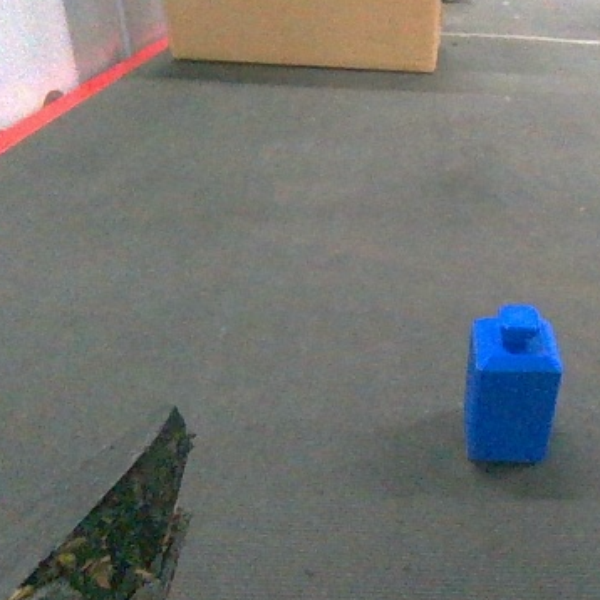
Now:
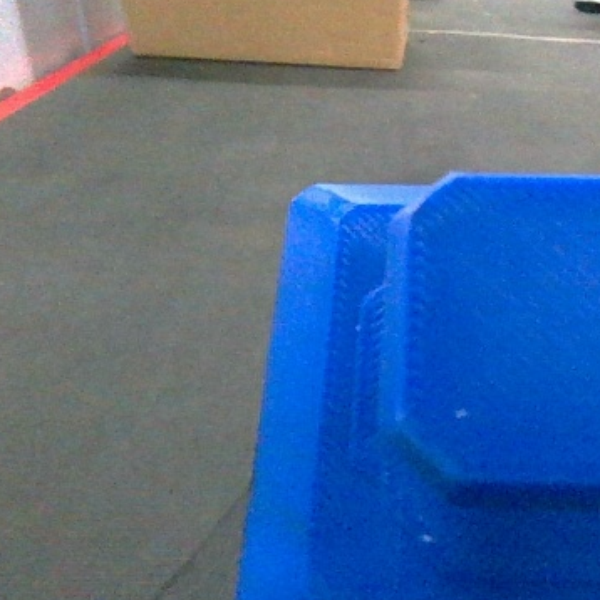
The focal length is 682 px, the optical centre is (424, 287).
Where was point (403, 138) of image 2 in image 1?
[437, 139]
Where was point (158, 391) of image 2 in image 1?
[209, 381]
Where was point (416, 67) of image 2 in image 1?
[449, 70]
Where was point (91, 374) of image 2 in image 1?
[145, 364]
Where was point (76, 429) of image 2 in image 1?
[133, 416]
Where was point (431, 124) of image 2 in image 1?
[465, 126]
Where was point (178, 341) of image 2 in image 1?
[226, 333]
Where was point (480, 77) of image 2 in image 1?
[512, 80]
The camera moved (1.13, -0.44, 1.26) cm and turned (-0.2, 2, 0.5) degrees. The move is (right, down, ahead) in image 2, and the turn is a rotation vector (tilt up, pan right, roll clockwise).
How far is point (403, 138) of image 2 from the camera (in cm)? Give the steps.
Match in image 1: (437, 139)
Lens distortion: small
With the camera's turn undone = (437, 139) rotated by (0.2, -2, -0.5) degrees = (412, 137)
Parallax in x = 412 − 403 = 9 px, too small to triangulate
Depth by eye ≈ 86.4 cm
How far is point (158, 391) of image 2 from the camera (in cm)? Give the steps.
Match in image 1: (209, 381)
Lens distortion: small
With the camera's turn undone = (209, 381) rotated by (0.2, -2, -0.5) degrees = (183, 382)
Parallax in x = 183 − 158 = 25 px
Pixels from centre = 183 − 424 = -241 px
Depth = (focal length × move right − pixels from centre × move ahead) / parallax = (682 × 1.13 − (-241) × 1.26) / 25 = (770.66 − (-303.66)) / 25 = 1074.32 / 25 = 43.0 cm
